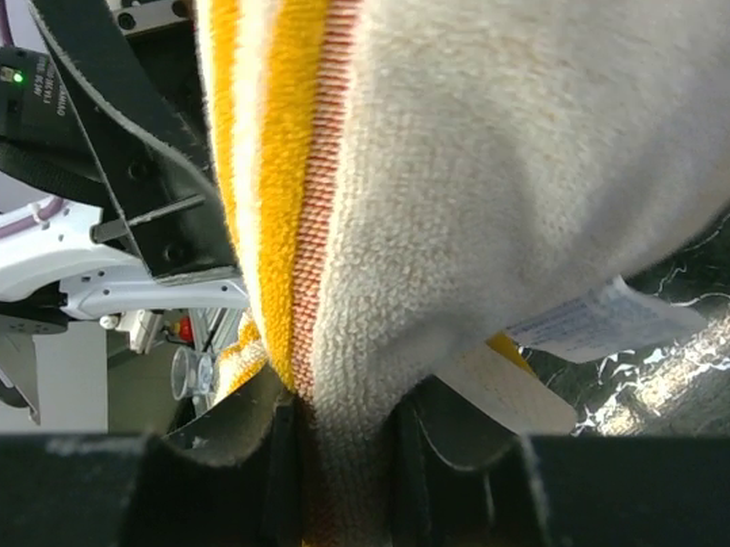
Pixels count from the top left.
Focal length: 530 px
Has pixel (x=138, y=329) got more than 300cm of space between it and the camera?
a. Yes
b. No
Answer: b.
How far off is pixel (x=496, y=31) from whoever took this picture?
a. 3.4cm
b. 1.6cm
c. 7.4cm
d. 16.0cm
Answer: c.
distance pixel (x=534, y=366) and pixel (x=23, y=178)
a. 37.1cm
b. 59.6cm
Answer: a.
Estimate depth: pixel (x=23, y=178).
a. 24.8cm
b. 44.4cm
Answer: a.
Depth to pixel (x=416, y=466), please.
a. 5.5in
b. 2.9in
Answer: b.
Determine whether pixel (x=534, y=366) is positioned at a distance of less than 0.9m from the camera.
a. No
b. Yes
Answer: b.
